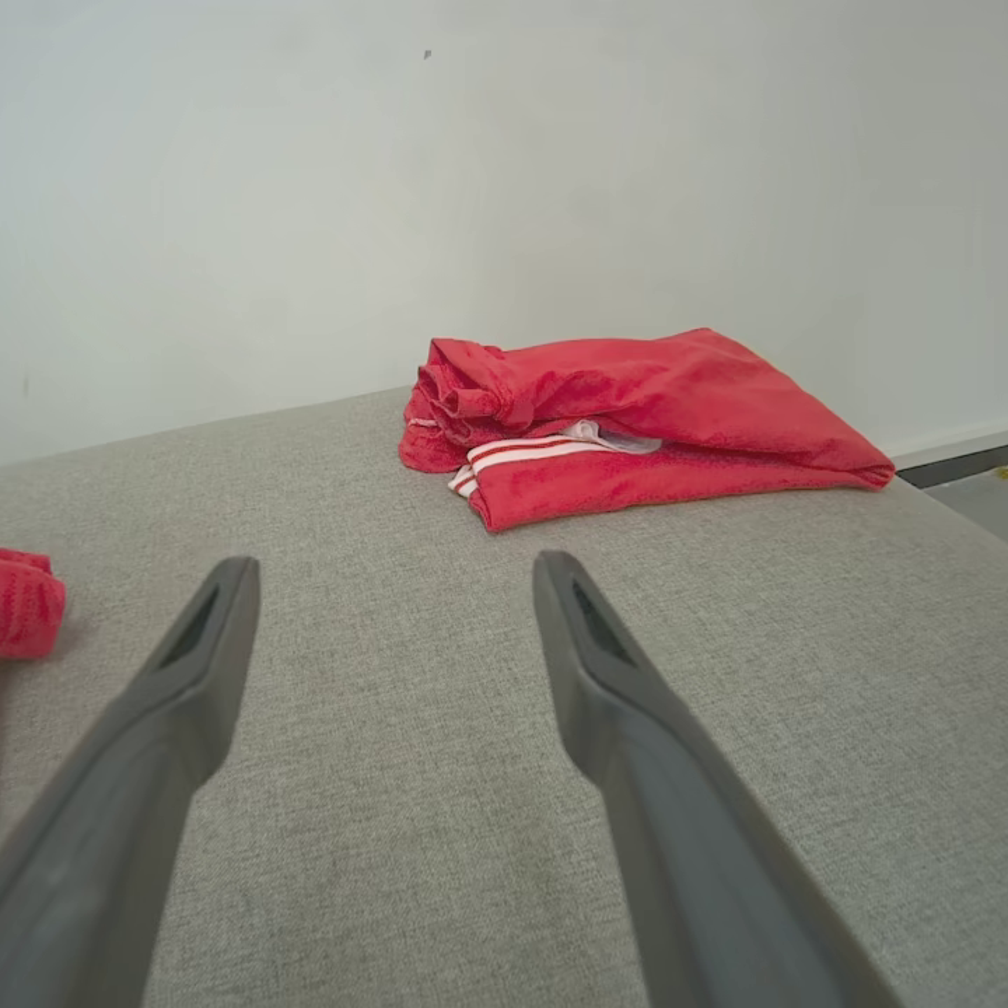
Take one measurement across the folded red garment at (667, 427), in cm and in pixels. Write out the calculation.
Real size: about 21.9 cm
Edges: (401, 437), (845, 421)
Size in the image = sqrt((845 - 401)^2 + (437 - 421)^2) = 444 px
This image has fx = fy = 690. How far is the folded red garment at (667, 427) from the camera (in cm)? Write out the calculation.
Depth = focal length * real size / size in the image = 690 * 21.9 / 444 = 34.0 cm
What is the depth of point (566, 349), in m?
0.38
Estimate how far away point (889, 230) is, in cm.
67.7
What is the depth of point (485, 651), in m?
0.24
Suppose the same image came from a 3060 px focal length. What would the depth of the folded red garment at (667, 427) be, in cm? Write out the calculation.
Depth = focal length * real size / size in the image = 3060 * 21.9 / 444 = 150.9 cm
